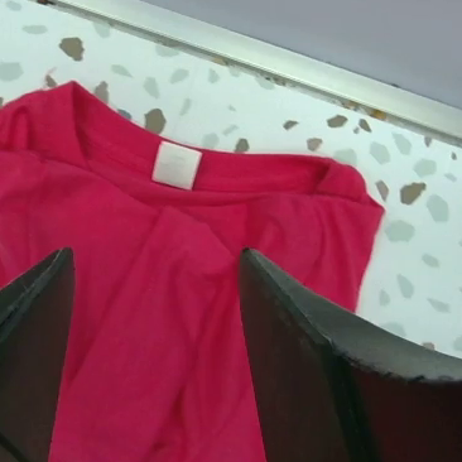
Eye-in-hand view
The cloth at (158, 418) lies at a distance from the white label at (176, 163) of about 15.6 cm.
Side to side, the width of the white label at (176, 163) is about 2.8 cm.
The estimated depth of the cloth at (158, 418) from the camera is 29.4 cm.
